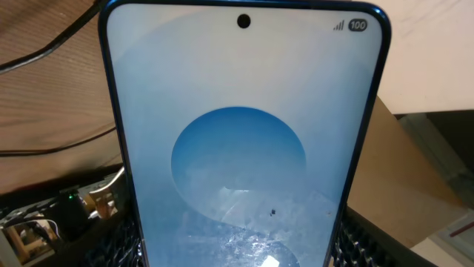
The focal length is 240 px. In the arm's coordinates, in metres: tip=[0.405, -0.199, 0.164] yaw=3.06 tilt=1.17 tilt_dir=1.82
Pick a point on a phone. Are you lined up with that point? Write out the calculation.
Phone: at (244, 77)
Where the gripper would land if lowered straight down: (236, 218)
Error right in the picture ≈ 0.031 m
Error up in the picture ≈ 0.029 m
Picture right, in the arm's axes = (cos(yaw), sin(yaw)) = (cos(3.06), sin(3.06)) = (-0.997, 0.082)
Picture up, in the arm's axes = (-sin(yaw), cos(yaw)) = (-0.082, -0.997)
Move = error right × picture right + error up × picture up = 0.031 × (-0.997, 0.082) + 0.029 × (-0.082, -0.997) = (-0.033, -0.026) m
New position = tip + move = (0.405, -0.199) + (-0.033, -0.026) = (0.372, -0.225) m
Distance to move = √((-0.033)² + (-0.026)²) = 0.042 m
Lined up (within 0.02 m)? 0.042 ≥ 0.02, so no
